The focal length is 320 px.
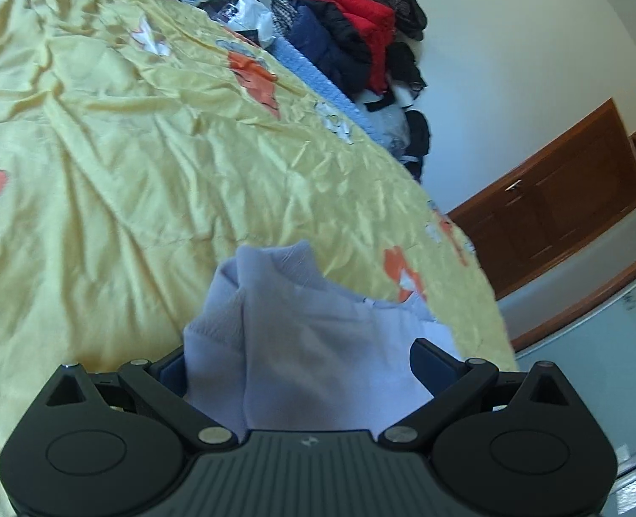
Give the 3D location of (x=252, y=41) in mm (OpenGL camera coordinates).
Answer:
(-121, 410, -488)

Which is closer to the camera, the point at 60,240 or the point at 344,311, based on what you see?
the point at 60,240

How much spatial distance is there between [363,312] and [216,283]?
135 millimetres

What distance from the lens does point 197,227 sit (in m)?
0.173

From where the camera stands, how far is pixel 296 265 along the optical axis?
209 mm

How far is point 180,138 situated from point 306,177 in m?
0.144

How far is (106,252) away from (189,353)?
0.214 ft

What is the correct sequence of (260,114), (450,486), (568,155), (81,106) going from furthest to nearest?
(568,155) > (260,114) > (81,106) > (450,486)

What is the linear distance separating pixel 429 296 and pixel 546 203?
2.176 m

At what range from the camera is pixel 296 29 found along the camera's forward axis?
1.097 meters

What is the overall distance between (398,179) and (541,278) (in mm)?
2329

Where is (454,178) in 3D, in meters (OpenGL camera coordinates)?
(0.948, 0.560, -2.015)

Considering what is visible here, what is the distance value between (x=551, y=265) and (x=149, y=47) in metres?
2.775

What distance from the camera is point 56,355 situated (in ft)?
0.281

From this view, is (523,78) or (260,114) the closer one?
(260,114)

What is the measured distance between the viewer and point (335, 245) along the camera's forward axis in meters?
0.284

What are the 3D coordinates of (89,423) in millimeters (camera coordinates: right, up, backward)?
(-52, -38, -51)

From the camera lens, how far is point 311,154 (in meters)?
0.344

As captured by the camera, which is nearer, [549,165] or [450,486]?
[450,486]

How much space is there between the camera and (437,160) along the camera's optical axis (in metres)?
1.985

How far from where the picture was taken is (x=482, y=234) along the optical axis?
2.152 meters

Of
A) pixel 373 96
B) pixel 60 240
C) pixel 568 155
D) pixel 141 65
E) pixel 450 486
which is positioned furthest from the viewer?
pixel 568 155

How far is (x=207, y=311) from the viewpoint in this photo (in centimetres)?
12.8
